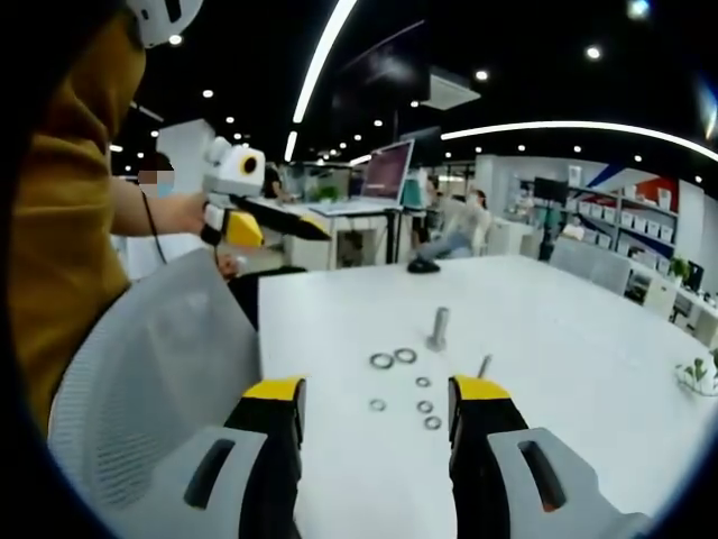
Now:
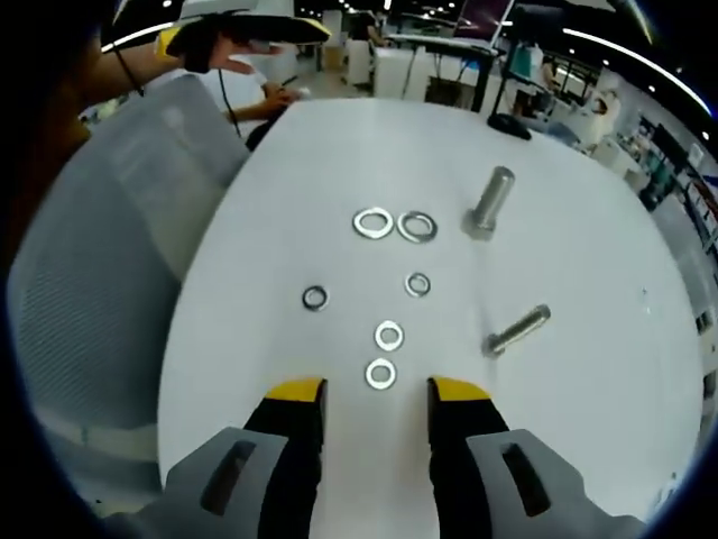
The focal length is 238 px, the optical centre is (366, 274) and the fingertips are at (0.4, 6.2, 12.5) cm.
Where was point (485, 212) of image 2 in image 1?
[438, 335]
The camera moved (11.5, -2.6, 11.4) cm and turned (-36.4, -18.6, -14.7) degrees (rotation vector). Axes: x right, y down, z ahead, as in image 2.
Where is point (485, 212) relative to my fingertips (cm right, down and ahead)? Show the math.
Same point in image 1: (438, 335)
Lens distortion: too large to triangulate
Depth by eye ≈ 17.6 cm
Right of the camera ≈ 9.8 cm
Down from the camera ≈ -5.1 cm
From the fingertips = (right, down, depth) − fingertips = (9.8, -5.1, 17.6) − (0.4, 6.2, 12.5) = (9.4, -11.3, 5.1) cm
Between the fingers? no
